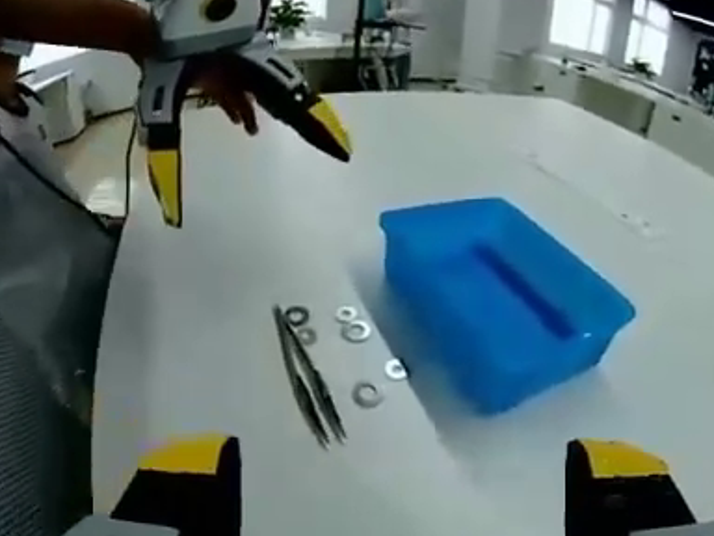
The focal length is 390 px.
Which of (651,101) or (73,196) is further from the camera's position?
(651,101)

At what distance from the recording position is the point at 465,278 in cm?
31.7

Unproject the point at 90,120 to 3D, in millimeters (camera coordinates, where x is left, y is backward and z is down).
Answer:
(3276, -3704, -1730)

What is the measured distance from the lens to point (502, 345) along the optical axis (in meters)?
0.257

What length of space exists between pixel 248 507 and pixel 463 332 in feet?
0.495

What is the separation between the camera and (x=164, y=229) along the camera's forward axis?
382 millimetres

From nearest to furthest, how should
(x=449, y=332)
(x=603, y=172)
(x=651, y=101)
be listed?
(x=449, y=332)
(x=603, y=172)
(x=651, y=101)

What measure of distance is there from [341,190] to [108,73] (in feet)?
15.401

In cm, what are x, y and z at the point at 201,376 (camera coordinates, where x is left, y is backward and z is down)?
(10.2, -23.6, 6.9)

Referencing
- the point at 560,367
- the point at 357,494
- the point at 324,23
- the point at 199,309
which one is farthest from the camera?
the point at 324,23

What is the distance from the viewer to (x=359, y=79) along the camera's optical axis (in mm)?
2377

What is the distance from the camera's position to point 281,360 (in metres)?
0.250

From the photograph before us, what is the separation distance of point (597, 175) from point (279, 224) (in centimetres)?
50.7

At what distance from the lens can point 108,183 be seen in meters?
2.340

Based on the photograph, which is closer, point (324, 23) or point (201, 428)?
point (201, 428)

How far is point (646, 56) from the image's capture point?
167.66 inches

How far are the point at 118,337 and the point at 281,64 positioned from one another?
24.0cm

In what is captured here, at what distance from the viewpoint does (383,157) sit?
1.789 feet

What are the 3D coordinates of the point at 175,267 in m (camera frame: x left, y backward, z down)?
(0.164, -0.330, -0.001)

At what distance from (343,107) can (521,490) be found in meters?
0.781

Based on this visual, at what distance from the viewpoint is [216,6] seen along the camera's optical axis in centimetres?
20.8

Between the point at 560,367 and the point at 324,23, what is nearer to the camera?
the point at 560,367

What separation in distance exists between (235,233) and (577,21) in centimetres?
559.7
